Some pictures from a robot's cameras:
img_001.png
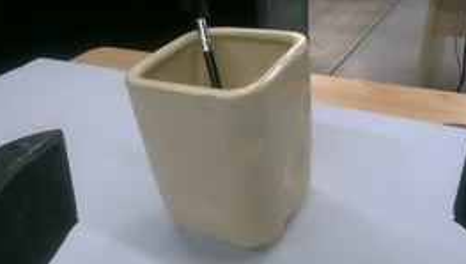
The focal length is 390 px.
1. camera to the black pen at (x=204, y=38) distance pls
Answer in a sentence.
It's roughly 23.8 centimeters from the lens.
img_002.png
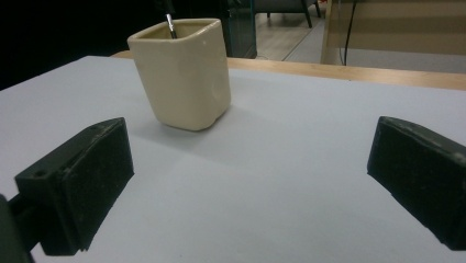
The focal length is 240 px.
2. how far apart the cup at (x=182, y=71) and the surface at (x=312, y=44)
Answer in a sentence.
It's about 257.8 centimeters.
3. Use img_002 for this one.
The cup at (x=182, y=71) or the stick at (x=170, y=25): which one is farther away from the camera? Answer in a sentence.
The stick is deeper.
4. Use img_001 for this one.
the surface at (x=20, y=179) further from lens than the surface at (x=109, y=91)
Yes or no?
no
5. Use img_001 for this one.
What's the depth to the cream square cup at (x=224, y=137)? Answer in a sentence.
It's about 17.8 centimeters away.
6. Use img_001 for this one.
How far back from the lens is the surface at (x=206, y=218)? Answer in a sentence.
I'd estimate 22.3 centimeters.
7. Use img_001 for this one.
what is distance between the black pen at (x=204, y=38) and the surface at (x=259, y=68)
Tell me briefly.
Roughly 3.8 centimeters in a straight line.
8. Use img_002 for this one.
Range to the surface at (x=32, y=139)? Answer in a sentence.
I'd say 31.2 centimeters.
